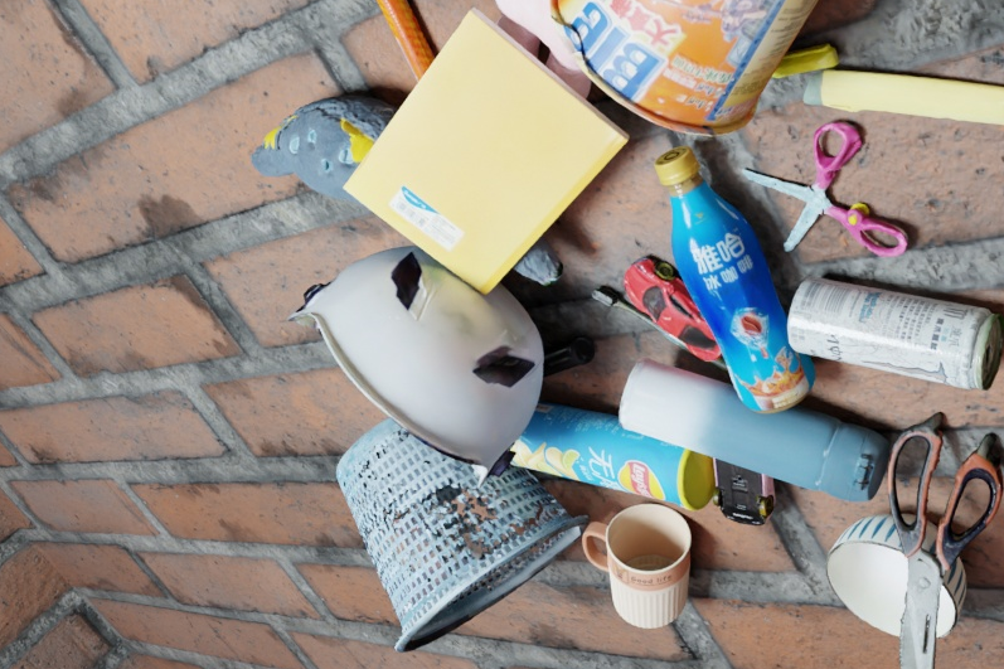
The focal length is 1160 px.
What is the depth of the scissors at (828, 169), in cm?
81.6
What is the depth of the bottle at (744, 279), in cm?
87.7
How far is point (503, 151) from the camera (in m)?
0.88
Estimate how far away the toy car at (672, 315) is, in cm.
95.4
